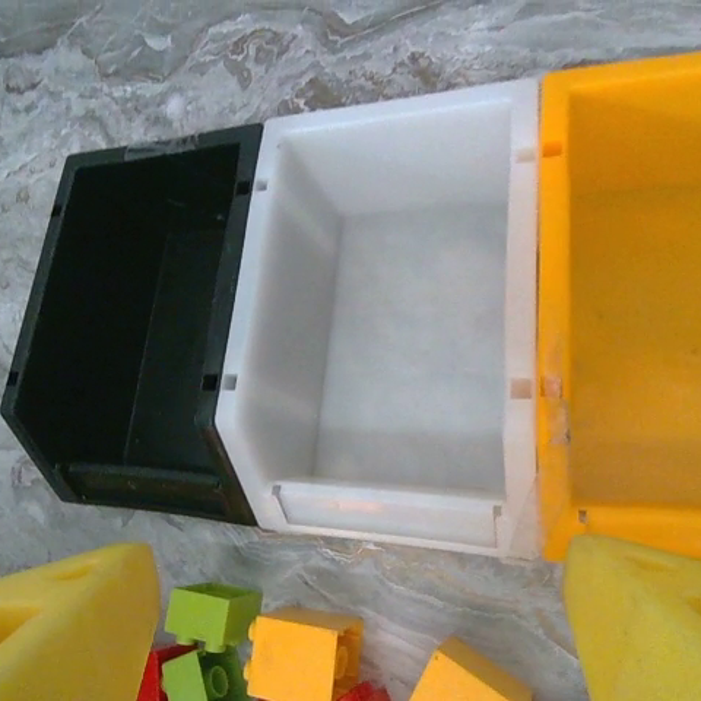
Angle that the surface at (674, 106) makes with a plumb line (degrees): 8
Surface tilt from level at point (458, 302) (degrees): 1
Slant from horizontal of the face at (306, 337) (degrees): 88
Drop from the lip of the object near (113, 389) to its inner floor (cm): 7.5
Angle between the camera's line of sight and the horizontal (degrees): 64
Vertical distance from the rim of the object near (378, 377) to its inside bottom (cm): 7.6
